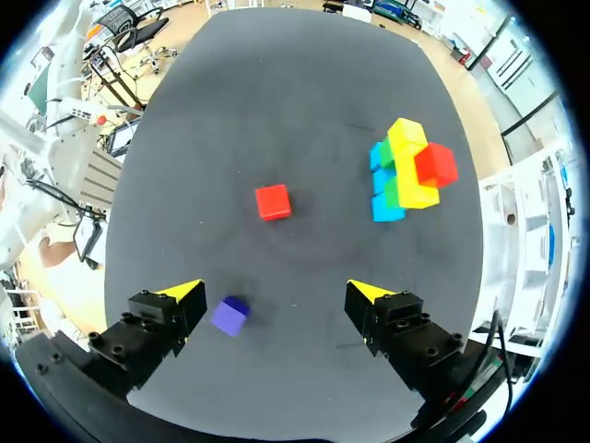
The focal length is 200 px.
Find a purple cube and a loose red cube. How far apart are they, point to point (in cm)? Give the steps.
Purple cube: at (229, 317), depth ≈ 17.2 cm
Loose red cube: at (274, 202), depth ≈ 19.5 cm
Difference in the image plane ≈ 12.4 cm
Depth difference = 19.5 − 17.2 = 2.3 cm
Straight-line distance = √(difference in the image plane² + depth difference²) = √(12.4² + 2.3²) = 12.6 cm
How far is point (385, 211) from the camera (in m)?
0.20
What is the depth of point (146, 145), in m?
0.24
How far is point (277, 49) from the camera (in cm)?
28.0
